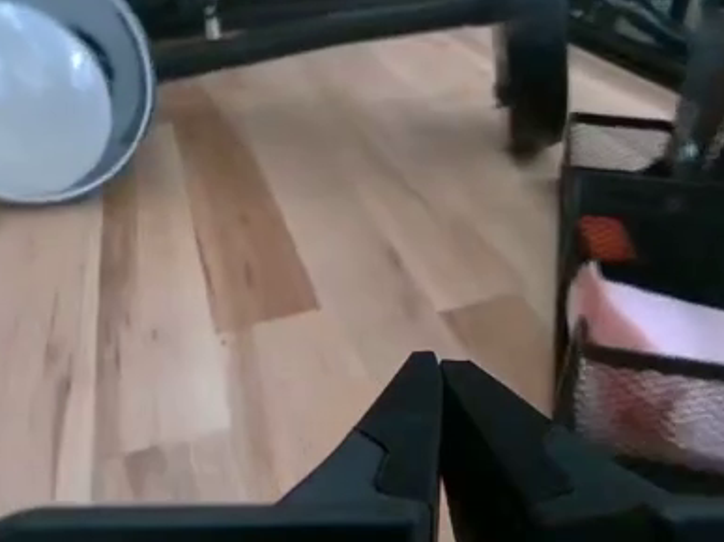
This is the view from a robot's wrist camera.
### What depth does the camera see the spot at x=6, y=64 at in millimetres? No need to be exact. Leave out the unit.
306

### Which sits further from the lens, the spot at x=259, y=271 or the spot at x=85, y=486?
spot at x=259, y=271

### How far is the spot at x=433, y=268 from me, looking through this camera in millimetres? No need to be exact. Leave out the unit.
277

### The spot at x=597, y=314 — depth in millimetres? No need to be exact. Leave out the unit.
212

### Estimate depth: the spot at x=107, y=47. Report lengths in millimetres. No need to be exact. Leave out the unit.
312

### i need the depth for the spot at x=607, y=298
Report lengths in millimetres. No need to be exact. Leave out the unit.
212

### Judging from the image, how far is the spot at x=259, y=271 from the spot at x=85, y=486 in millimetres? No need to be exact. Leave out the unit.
118

